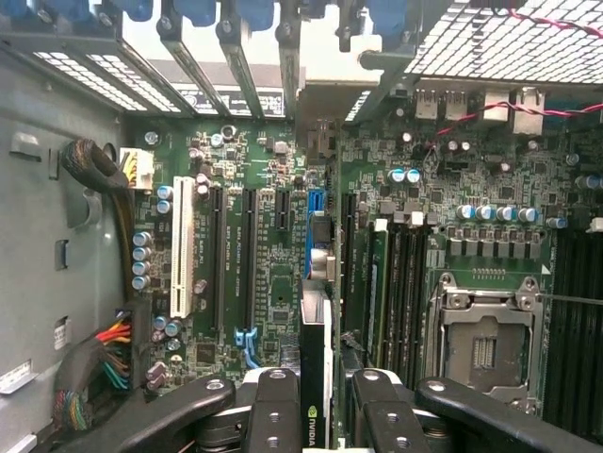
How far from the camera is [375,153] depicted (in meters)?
0.236

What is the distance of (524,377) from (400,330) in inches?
3.54

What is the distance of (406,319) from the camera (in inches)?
9.41

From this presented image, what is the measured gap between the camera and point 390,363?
0.239 metres

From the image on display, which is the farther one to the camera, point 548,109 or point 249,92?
point 548,109

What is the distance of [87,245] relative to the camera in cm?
19.8

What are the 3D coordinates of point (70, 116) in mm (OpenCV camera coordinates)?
(-112, -55, 178)

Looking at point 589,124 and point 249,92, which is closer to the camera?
point 249,92

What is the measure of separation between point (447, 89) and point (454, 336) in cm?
15.4

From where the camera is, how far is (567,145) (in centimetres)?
23.8

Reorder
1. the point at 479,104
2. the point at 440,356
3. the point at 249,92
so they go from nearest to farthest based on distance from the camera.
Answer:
the point at 249,92 → the point at 479,104 → the point at 440,356

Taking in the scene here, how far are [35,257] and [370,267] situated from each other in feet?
0.579

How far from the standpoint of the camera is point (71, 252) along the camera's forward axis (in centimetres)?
18.5

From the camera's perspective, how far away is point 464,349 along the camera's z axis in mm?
241

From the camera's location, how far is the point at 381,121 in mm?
234

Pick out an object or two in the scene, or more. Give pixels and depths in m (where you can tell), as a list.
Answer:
- processor socket [482, 348]: 0.241 m
- motherboard [273, 284]: 0.239 m
- gpu [315, 362]

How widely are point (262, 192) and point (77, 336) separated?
0.130m

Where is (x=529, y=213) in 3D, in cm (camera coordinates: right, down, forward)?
(14.3, -1.1, 23.1)
